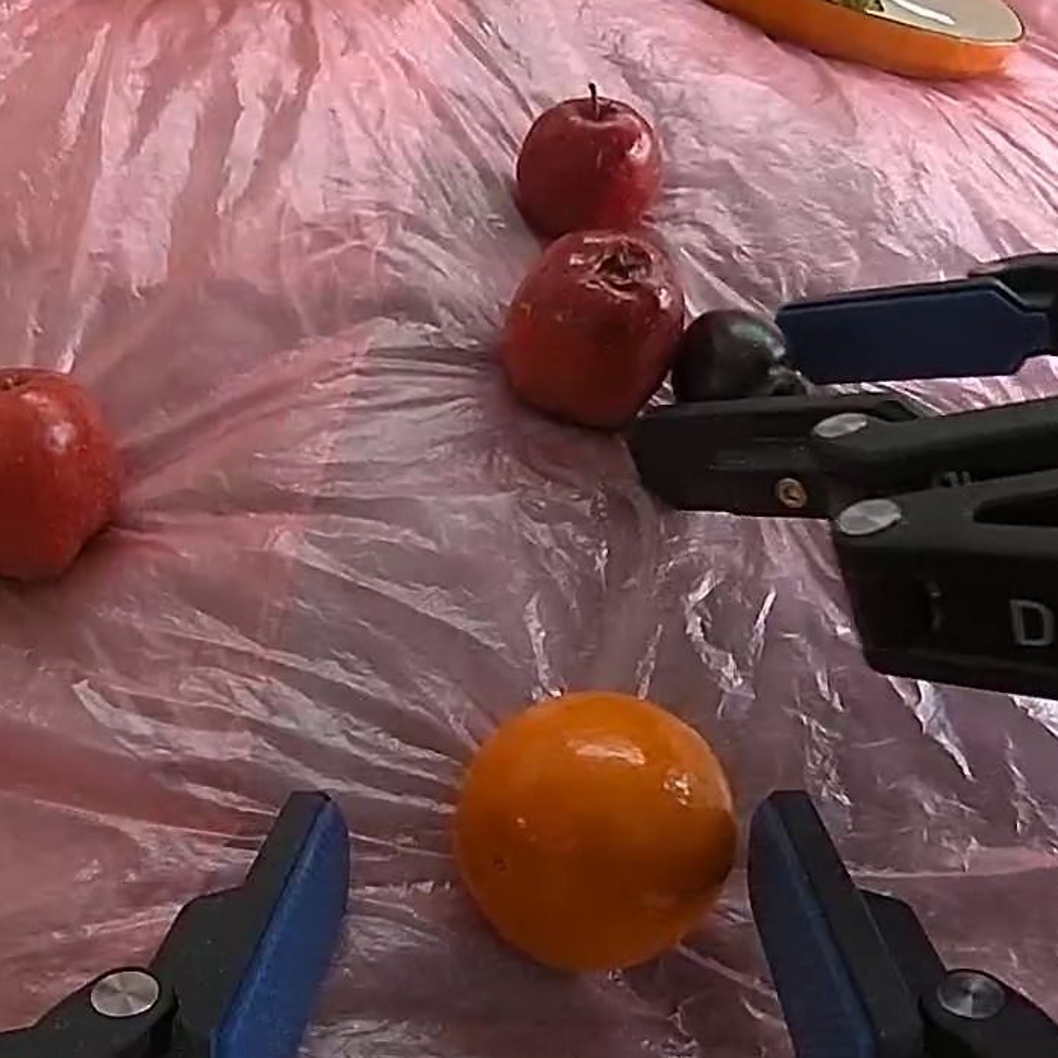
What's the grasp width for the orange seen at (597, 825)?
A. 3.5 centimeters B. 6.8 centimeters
A.
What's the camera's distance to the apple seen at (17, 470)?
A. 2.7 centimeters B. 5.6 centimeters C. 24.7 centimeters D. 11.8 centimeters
D.
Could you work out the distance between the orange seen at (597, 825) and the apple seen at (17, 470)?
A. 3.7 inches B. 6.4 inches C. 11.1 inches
A.
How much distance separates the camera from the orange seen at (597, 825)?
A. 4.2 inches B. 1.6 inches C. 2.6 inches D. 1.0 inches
A.
